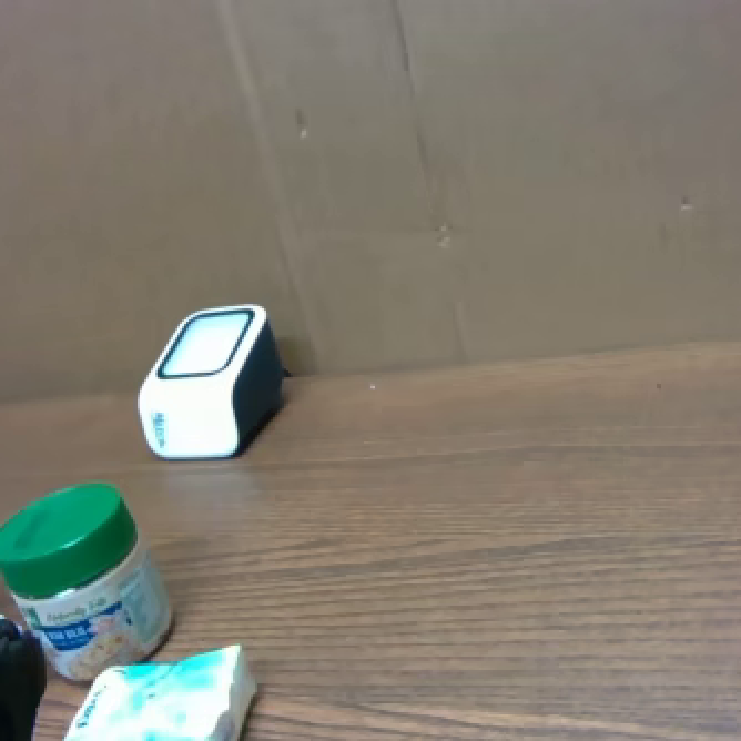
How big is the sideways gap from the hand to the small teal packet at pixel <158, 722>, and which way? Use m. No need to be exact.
left by 0.11
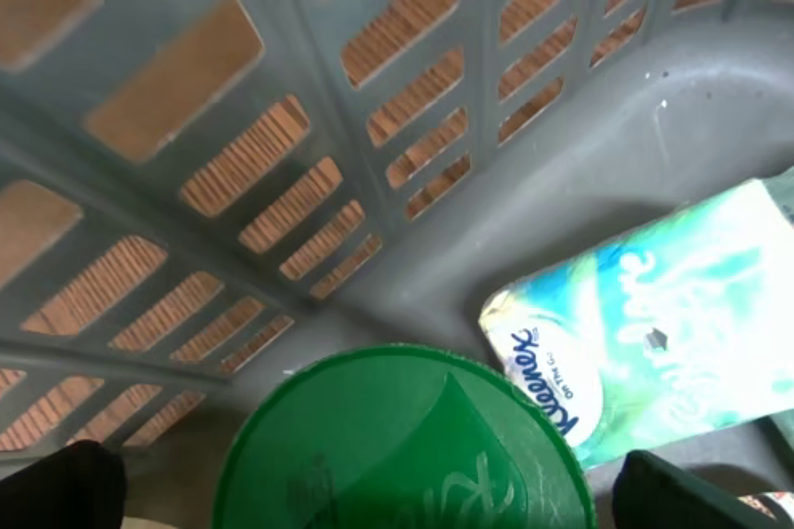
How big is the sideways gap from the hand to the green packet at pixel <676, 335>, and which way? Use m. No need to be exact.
right by 0.07
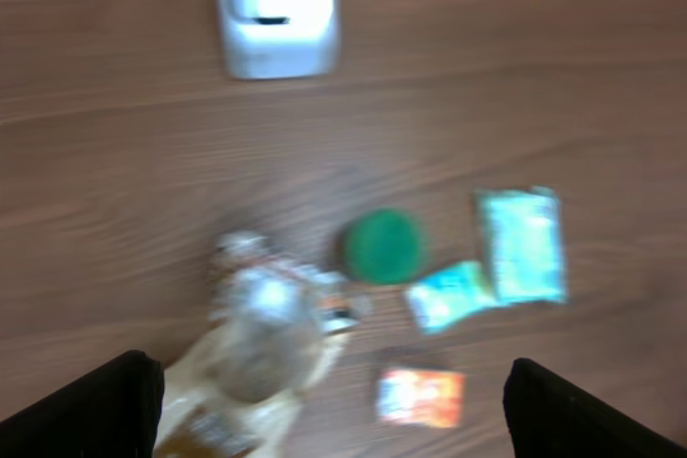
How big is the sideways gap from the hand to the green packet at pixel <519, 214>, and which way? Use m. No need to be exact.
right by 0.20
